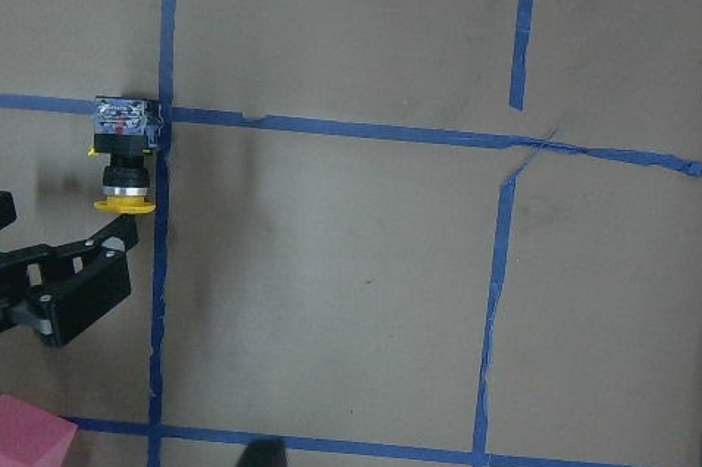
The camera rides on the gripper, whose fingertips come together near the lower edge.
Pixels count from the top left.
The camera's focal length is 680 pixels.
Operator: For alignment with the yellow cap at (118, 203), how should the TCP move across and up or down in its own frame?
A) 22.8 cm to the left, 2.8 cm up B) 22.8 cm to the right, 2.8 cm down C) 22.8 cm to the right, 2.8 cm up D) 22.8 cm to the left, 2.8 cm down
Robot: A
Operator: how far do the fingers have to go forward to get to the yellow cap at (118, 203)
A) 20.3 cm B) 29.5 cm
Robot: B
